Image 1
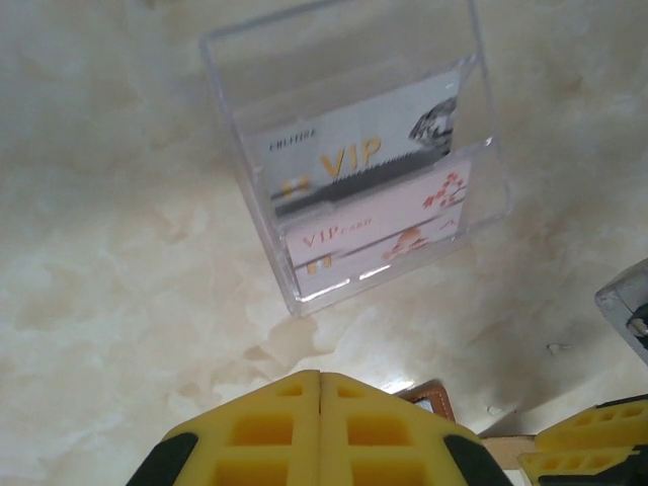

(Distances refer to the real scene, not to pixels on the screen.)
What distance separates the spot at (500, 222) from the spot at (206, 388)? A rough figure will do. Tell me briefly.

Looks like 0.18m.

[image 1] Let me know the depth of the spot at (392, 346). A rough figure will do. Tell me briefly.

0.22m.

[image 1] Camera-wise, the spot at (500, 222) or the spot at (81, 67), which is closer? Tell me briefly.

That's the spot at (81, 67).

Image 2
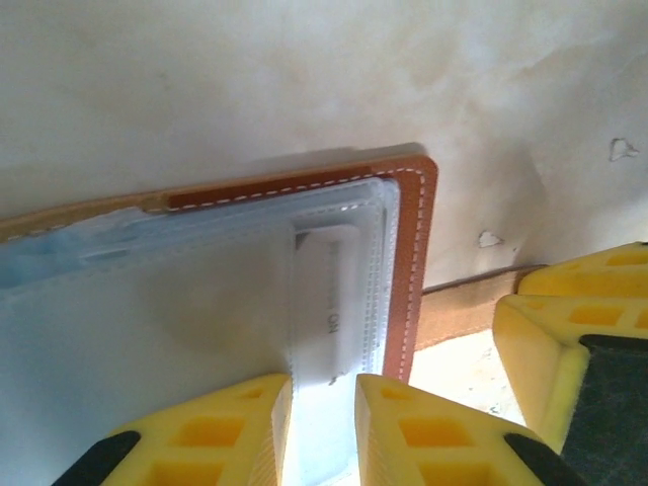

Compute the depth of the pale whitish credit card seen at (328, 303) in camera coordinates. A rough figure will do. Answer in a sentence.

The pale whitish credit card seen at (328, 303) sits about 0.09m away.

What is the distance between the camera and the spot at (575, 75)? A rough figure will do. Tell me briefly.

Looks like 0.10m.

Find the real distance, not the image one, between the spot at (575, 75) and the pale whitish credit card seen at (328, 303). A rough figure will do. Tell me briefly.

Approximately 0.08m.

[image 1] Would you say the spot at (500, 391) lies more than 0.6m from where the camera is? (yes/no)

no

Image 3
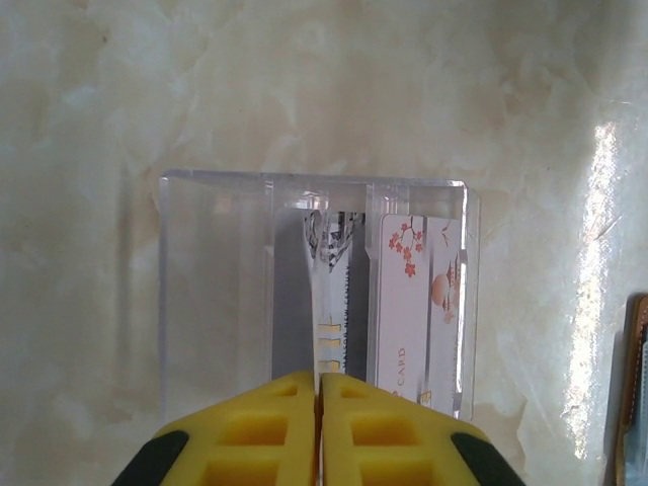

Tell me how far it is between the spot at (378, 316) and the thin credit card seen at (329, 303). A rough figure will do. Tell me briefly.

About 0.02m.

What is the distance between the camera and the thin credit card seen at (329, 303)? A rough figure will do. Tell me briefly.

Its depth is about 0.14m.

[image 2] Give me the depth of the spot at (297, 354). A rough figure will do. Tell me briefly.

About 0.09m.

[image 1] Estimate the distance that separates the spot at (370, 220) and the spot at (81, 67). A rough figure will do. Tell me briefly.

I'd say 0.15m.

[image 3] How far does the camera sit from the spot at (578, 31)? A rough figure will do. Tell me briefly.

Depth: 0.17m.

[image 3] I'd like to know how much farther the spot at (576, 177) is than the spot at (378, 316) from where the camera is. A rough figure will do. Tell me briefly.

Just about 0.04m.

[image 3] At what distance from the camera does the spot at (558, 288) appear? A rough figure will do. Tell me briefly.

The camera is 0.18m from the spot at (558, 288).

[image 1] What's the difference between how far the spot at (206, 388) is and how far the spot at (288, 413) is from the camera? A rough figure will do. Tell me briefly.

by 0.13m

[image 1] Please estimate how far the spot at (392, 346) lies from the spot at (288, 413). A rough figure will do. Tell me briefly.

Around 0.15m.

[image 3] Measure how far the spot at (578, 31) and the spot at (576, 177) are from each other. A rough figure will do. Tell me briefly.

Close to 0.06m.

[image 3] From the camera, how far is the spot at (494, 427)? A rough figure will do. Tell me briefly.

Somewhere near 0.18m.

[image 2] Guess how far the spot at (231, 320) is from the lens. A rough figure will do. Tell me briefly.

Depth: 0.08m.

